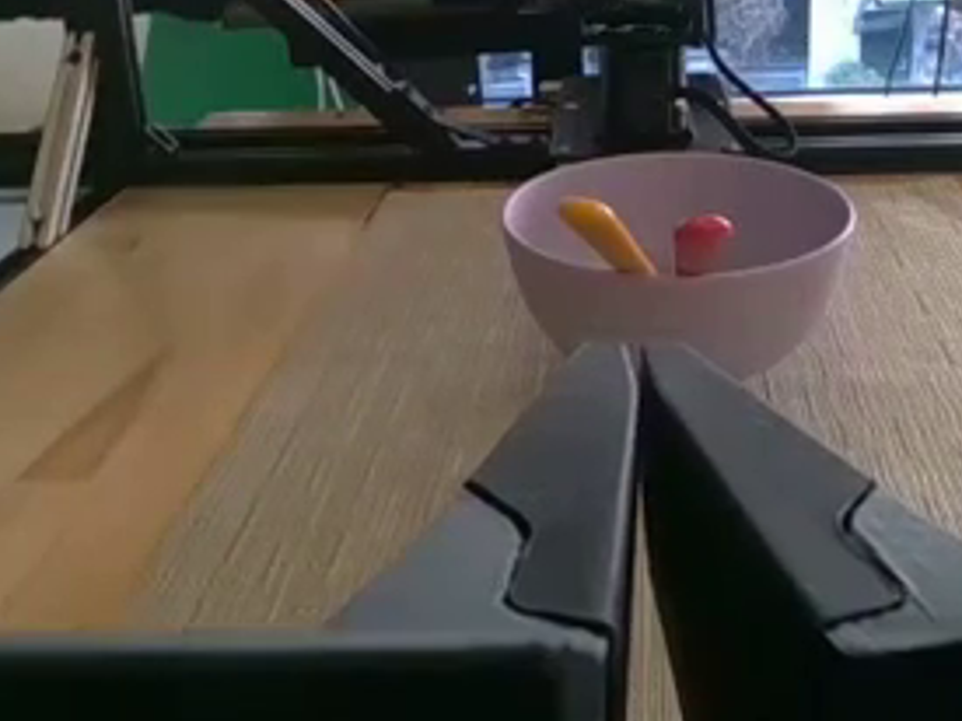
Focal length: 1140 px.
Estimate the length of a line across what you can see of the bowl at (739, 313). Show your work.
Physical size ≈ 14.1 cm
Opposite edges: (505, 232), (834, 280)
Size in the image = √((834 − 505)² + (280 − 232)²) = 332 px
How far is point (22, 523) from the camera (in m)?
0.42
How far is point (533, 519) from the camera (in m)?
0.07
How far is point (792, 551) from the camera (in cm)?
6.6
